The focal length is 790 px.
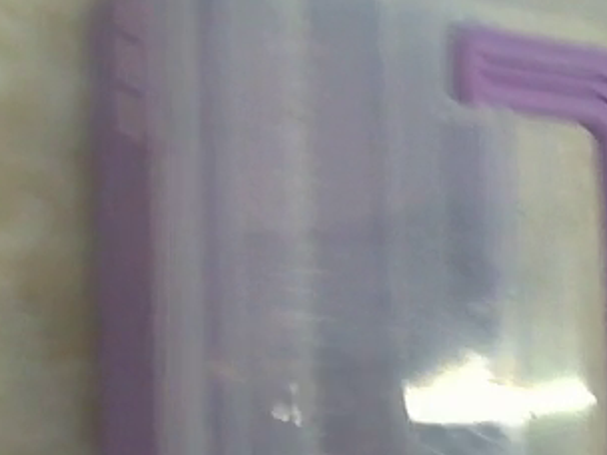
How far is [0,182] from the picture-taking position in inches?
10.45

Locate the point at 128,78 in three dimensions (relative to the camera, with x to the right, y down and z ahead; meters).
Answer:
(-0.067, -0.056, 0.298)

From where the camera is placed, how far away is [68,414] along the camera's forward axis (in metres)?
0.274

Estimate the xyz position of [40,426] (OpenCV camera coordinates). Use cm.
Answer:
(-9.2, 6.9, 26.7)

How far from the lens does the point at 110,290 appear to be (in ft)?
0.936

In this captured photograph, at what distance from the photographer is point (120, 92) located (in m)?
0.297

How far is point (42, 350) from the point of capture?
27.0 cm

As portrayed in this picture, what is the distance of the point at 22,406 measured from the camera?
0.863 ft

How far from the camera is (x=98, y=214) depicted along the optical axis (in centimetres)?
28.9

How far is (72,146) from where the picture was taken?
28.4 centimetres

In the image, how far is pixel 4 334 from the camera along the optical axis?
261mm
